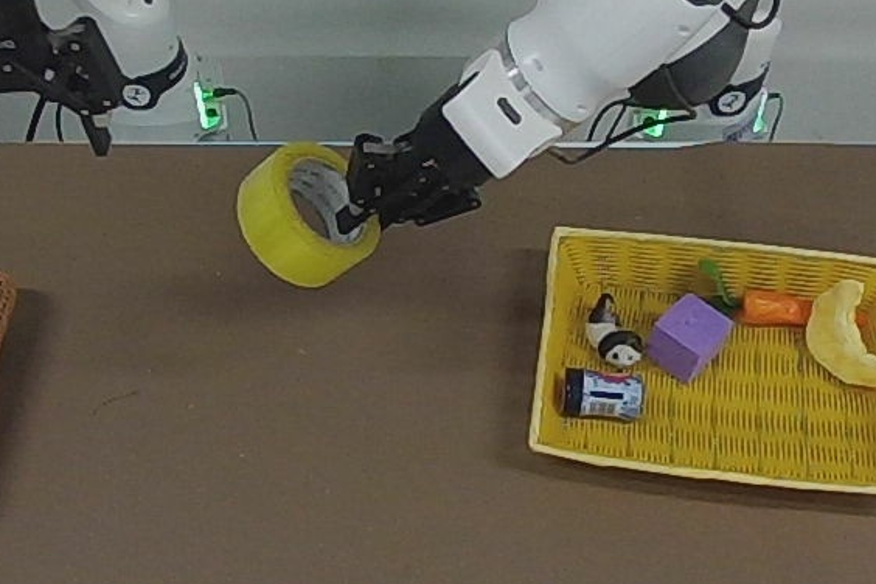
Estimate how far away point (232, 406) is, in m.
1.01
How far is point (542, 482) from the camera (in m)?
0.96
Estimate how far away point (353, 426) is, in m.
1.00
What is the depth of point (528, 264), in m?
1.13
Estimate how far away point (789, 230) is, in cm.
116.3
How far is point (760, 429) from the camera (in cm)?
99.3
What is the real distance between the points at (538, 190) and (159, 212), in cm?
47.3
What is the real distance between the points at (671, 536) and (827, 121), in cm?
145.1
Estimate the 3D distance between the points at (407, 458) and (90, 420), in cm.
33.5
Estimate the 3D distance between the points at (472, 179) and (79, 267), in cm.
59.2
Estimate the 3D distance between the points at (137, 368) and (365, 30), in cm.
104.6
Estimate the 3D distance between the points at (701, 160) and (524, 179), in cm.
23.4
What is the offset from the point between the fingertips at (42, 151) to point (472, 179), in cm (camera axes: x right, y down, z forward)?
32.1, 1.9, 1.3
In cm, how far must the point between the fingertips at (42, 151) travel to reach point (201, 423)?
37.5
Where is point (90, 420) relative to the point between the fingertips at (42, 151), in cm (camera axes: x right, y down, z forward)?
-6.2, 23.0, 28.9
